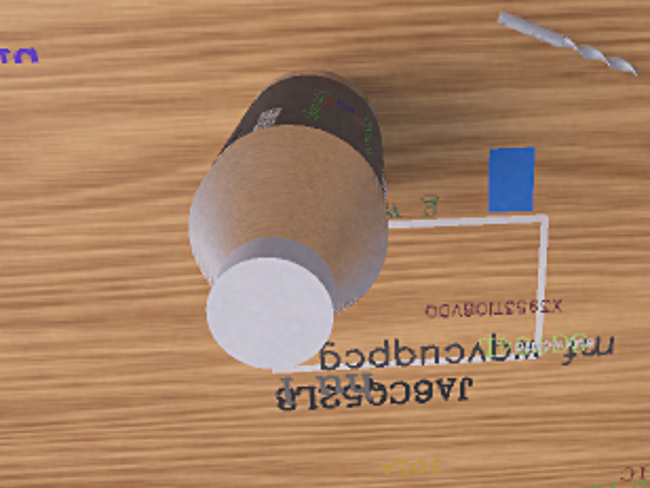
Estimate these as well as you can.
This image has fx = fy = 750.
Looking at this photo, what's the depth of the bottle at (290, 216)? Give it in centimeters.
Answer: Depth: 20.0 centimeters.
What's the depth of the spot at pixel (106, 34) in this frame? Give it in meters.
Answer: Depth: 0.330 meters.
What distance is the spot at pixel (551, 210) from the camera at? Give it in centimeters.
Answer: The camera is 34.6 centimeters from the spot at pixel (551, 210).
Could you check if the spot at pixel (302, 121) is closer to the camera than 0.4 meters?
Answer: yes
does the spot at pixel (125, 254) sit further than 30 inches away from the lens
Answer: no
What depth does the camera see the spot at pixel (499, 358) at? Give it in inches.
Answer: Somewhere near 14.9 inches.
